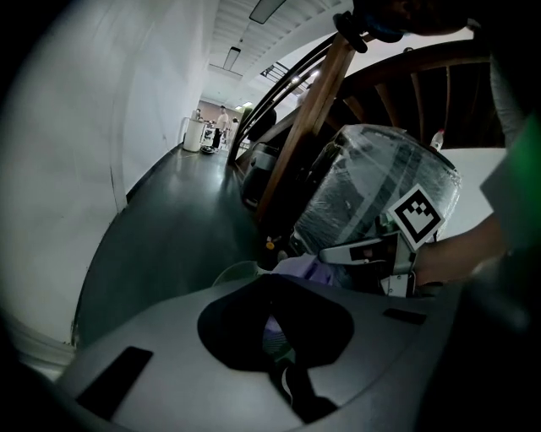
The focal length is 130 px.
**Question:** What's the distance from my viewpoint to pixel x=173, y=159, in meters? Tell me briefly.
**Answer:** Estimated at 1.74 metres.

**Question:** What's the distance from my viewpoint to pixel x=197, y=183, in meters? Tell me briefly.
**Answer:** Estimated at 1.44 metres.

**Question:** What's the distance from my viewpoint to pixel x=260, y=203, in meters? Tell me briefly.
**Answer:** Estimated at 1.20 metres.

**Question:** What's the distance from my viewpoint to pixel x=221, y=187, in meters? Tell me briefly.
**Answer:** Estimated at 1.60 metres.

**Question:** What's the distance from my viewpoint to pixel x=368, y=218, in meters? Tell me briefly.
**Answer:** Estimated at 0.46 metres.

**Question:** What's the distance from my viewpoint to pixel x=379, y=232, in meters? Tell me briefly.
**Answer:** Estimated at 0.17 metres.

